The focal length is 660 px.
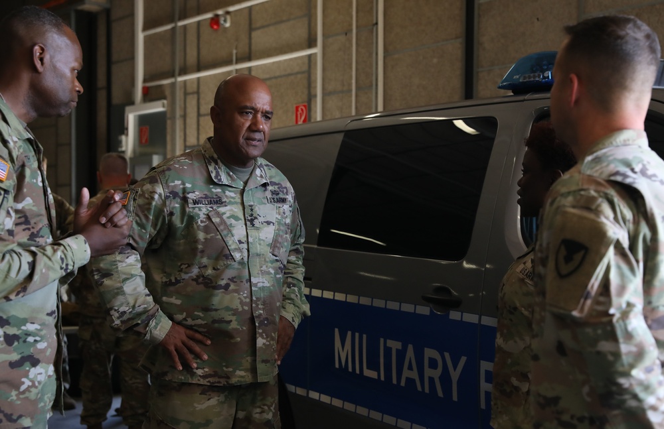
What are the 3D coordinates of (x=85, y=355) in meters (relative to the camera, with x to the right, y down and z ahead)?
(-1.51, 0.86, 4.06)

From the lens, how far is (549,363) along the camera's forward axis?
1.13 meters

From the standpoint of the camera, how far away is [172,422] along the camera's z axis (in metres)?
2.08

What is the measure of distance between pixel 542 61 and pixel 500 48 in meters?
2.86

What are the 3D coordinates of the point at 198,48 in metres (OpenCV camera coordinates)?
(-1.53, -1.91, 7.63)

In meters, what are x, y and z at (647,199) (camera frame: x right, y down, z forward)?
(0.51, -0.02, 1.06)

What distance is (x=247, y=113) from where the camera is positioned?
223cm

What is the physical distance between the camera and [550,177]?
181 cm

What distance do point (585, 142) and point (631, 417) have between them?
1.52ft

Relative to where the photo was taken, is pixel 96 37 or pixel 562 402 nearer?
pixel 562 402

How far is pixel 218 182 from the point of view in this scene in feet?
7.20

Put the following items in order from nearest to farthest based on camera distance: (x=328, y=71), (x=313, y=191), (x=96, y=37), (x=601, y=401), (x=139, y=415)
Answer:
(x=601, y=401) < (x=313, y=191) < (x=139, y=415) < (x=328, y=71) < (x=96, y=37)

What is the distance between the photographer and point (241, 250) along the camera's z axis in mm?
2156

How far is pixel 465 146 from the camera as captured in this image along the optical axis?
2305mm

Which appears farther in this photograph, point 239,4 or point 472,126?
point 239,4

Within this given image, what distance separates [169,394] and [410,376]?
2.60 feet

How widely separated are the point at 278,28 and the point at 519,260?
18.0 ft

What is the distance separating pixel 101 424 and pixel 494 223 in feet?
9.71

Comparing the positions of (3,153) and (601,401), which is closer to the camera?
(601,401)

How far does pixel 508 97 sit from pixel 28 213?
5.08 ft

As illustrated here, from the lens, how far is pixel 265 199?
2.27 metres

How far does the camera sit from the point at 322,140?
9.45 ft

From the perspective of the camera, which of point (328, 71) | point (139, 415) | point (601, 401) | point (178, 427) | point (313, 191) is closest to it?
point (601, 401)
